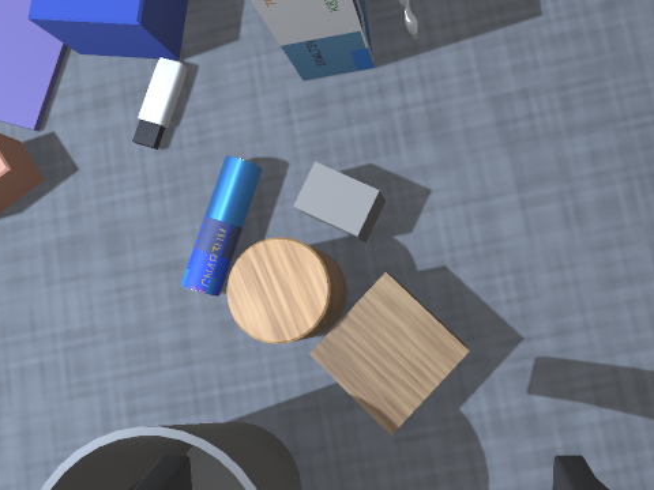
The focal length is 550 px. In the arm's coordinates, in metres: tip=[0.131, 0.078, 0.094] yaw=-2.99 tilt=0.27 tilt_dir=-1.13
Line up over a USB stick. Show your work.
USB stick: pixel (160, 102)
Going straight down, the gripper lands at: (401, 418)
Gap right in the picture: about -0.122 m
Gap up in the picture: about 0.149 m
Picture right, in the arm's axes = (cos(yaw), sin(yaw)) = (cos(-2.99), sin(-2.99)) = (-0.989, -0.151)
Picture up, in the arm's axes = (-sin(yaw), cos(yaw)) = (0.151, -0.989)
Move = gap right * picture right + gap up * picture up = -0.122 * (-0.989, -0.151) + 0.149 * (0.151, -0.989) = (0.143, -0.129) m
New position = tip + move = (0.131, 0.078) + (0.143, -0.129) = (0.274, -0.051) m
Distance to move = sqrt(0.143^2 + (-0.129)^2) = 0.193 m
Lined up already (within 0.02 m)? 0.193 >= 0.02, so no
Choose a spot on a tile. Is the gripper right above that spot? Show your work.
Tile: pixel (7, 63)
Going straight down, the gripper lands at: (401, 418)
Gap right in the picture: about -0.211 m
Gap up in the picture: about 0.177 m
Picture right, in the arm's axes = (cos(yaw), sin(yaw)) = (cos(-2.99), sin(-2.99)) = (-0.989, -0.151)
Picture up, in the arm's axes = (-sin(yaw), cos(yaw)) = (0.151, -0.989)
Move = gap right * picture right + gap up * picture up = -0.211 * (-0.989, -0.151) + 0.177 * (0.151, -0.989) = (0.235, -0.143) m
New position = tip + move = (0.131, 0.078) + (0.235, -0.143) = (0.366, -0.065) m
Distance to move = sqrt(0.235^2 + (-0.143)^2) = 0.275 m
Lined up (within 0.02 m)? 0.275 >= 0.02, so no
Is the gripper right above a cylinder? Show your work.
Cylinder: pixel (285, 290)
Going straight down, the gripper lands at: (401, 418)
Gap right in the picture: about -0.047 m
Gap up in the picture: about 0.053 m
Picture right, in the arm's axes = (cos(yaw), sin(yaw)) = (cos(-2.99), sin(-2.99)) = (-0.989, -0.151)
Picture up, in the arm's axes = (-sin(yaw), cos(yaw)) = (0.151, -0.989)
Move = gap right * picture right + gap up * picture up = -0.047 * (-0.989, -0.151) + 0.053 * (0.151, -0.989) = (0.054, -0.045) m
New position = tip + move = (0.131, 0.078) + (0.054, -0.045) = (0.185, 0.033) m
Distance to move = sqrt(0.054^2 + (-0.045)^2) = 0.070 m
Lined up (within 0.02 m)? 0.070 >= 0.02, so no
